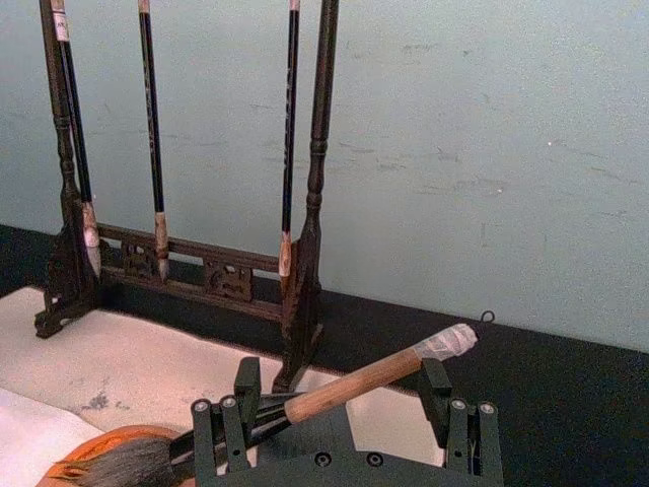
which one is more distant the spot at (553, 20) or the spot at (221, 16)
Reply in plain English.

Probably the spot at (221, 16).

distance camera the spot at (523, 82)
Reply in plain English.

Its depth is about 37.9 cm.

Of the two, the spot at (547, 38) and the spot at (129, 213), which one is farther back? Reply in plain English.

The spot at (129, 213) sits farther back.

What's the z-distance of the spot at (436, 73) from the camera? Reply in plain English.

It's 39.9 cm away.

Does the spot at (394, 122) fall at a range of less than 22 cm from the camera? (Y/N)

N

